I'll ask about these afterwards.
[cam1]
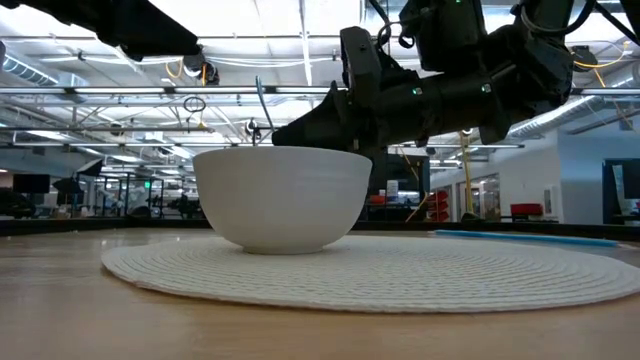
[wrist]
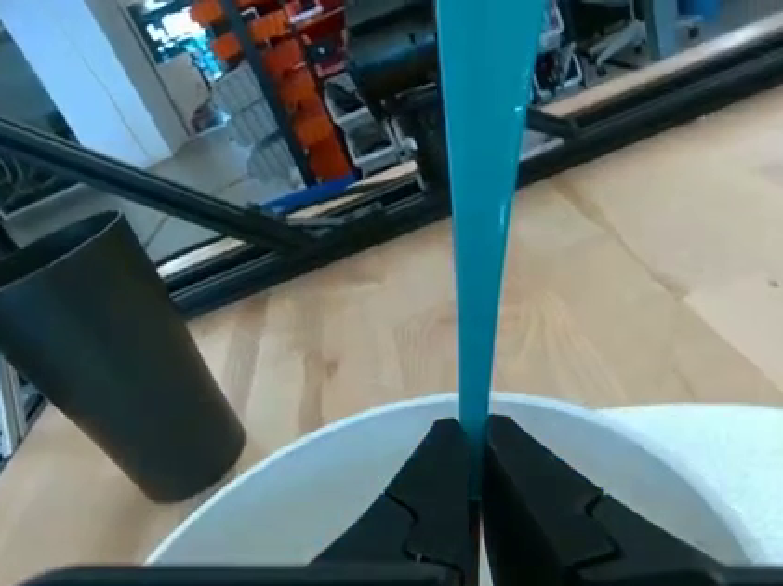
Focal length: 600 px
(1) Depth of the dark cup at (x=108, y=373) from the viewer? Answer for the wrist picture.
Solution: roughly 0.255 m
